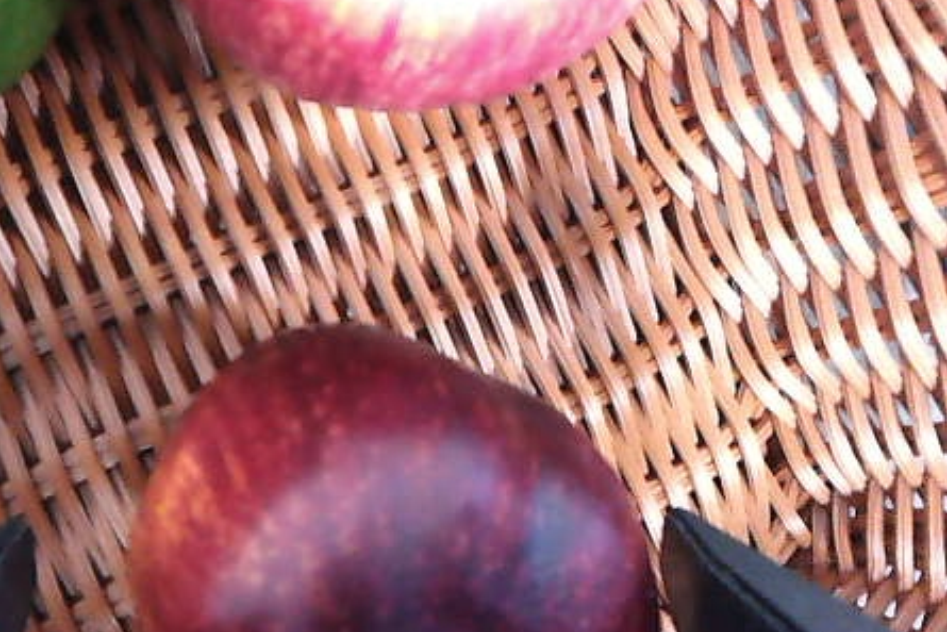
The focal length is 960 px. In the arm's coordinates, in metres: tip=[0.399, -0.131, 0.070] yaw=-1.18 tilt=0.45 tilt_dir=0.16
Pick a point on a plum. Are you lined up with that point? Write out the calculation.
Plum: pixel (390, 584)
Going straight down, the gripper lands at: (360, 542)
Gap right in the image ≈ 0.000 m
Gap up in the image ≈ 0.000 m
Image right, in the arm's axes = (cos(yaw), sin(yaw)) = (cos(-1.18), sin(-1.18)) = (0.381, -0.925)
Image up, in the arm's axes = (-sin(yaw), cos(yaw)) = (0.925, 0.381)
Move = gap right × image right + gap up × image up = 0.000 × (0.381, -0.925) + 0.000 × (0.925, 0.381) = (0.000, 0.000) m
Goal = tip + move = (0.399, -0.131) + (0.000, 0.000) = (0.399, -0.131) m
Distance to move = √(0.000² + 0.000²) = 0.000 m
Lined up (within 0.02 m)? 0.000 < 0.02, so yes
